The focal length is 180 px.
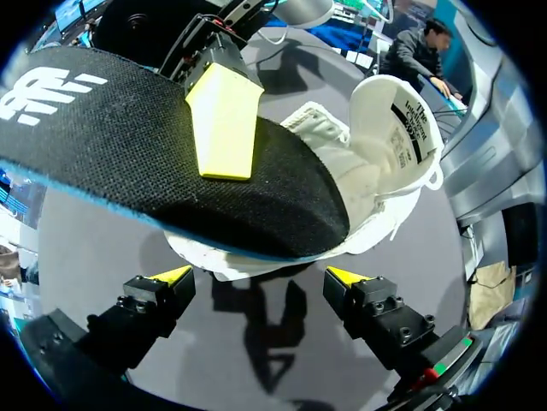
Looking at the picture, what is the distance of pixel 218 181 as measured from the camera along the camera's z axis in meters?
0.058

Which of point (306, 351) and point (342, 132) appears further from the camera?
point (306, 351)

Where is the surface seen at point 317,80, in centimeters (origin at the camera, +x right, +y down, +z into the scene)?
(11.0, -27.7, 32.1)

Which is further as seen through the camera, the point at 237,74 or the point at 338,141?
the point at 338,141

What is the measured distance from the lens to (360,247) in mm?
179

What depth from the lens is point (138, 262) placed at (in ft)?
0.580

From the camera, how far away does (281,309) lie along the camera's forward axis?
16.7cm

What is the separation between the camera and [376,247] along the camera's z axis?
19.1cm

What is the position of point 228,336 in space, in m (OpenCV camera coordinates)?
(-0.042, 0.140, 0.154)

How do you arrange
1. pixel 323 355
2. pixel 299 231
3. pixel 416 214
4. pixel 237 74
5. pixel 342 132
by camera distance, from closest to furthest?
pixel 237 74
pixel 299 231
pixel 342 132
pixel 323 355
pixel 416 214

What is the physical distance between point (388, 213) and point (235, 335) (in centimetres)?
20.0

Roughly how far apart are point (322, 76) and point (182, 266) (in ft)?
1.497

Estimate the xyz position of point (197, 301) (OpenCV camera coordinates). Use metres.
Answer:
(-0.076, 0.105, 0.167)

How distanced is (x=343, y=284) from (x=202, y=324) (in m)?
0.161

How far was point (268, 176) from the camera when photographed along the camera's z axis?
0.248 feet

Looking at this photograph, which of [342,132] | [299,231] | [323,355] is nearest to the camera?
[299,231]

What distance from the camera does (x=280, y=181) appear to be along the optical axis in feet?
0.262

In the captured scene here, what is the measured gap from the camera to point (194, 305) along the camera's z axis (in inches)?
6.49

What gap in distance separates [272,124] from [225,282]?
0.522 feet

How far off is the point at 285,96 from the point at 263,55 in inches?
8.97

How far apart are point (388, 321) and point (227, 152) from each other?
84 mm

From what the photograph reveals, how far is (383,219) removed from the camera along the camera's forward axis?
0.150 meters

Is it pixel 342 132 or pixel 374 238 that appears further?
pixel 374 238
